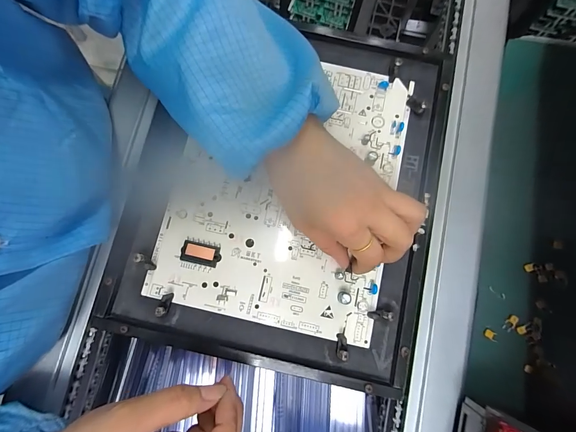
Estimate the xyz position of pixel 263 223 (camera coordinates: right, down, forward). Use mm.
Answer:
(-23, 7, 291)

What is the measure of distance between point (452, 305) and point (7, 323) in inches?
13.14

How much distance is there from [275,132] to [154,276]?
0.180 metres

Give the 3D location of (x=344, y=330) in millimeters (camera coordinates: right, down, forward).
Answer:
(50, 102, 276)

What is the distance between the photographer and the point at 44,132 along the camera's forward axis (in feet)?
0.670

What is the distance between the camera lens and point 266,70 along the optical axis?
0.216 metres

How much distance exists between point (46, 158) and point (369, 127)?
0.873 ft

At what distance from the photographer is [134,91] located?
307 mm

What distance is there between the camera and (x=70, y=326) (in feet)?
0.872

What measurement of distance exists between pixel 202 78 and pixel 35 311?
0.628 feet

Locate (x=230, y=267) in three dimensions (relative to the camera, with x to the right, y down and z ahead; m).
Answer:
(-0.053, 0.047, 0.284)

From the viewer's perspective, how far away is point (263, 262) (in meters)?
0.285

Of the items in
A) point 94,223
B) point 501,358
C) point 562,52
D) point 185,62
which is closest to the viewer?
point 185,62

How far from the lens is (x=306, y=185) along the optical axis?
0.217 metres

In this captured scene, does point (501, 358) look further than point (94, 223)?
Yes

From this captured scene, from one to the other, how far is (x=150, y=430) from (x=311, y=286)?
15.5 centimetres

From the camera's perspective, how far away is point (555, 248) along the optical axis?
28.3 cm

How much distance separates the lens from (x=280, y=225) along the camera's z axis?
11.41 inches

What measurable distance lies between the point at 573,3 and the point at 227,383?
2.482 feet

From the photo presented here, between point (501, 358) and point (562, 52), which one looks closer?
point (501, 358)

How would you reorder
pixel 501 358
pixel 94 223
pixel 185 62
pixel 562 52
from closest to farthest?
pixel 185 62
pixel 94 223
pixel 501 358
pixel 562 52

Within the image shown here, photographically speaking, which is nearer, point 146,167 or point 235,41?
point 235,41

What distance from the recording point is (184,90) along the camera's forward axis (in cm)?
19.7
